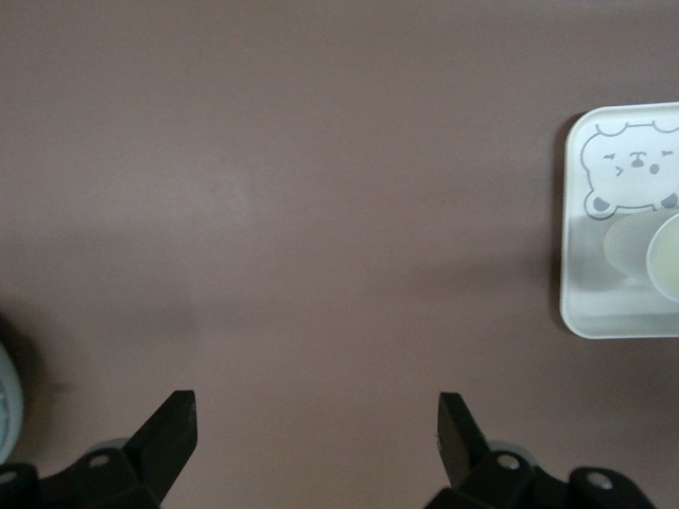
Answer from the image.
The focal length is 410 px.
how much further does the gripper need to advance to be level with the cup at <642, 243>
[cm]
Around 17.0 cm to go.
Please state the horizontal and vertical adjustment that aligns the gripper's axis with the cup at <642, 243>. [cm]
It's 25.1 cm right and 6.0 cm up.
